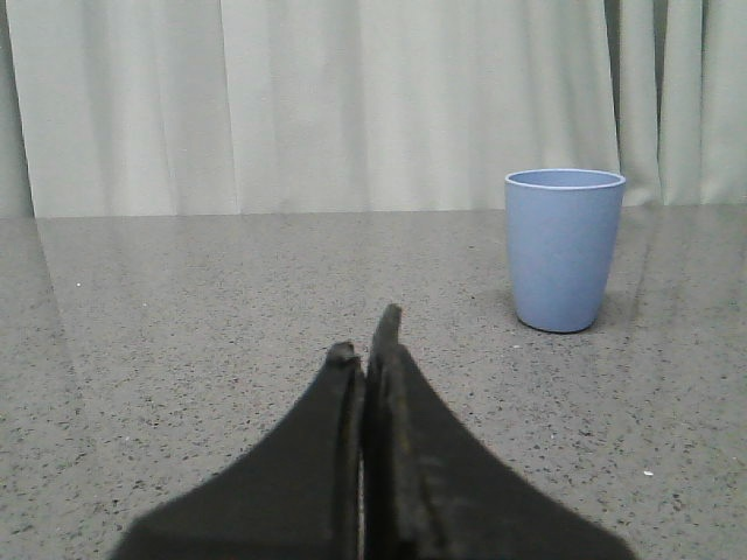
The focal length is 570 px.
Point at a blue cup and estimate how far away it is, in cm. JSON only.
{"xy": [563, 247], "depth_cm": 37.4}
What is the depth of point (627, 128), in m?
0.758
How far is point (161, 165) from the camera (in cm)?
79.1
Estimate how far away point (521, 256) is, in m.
0.397
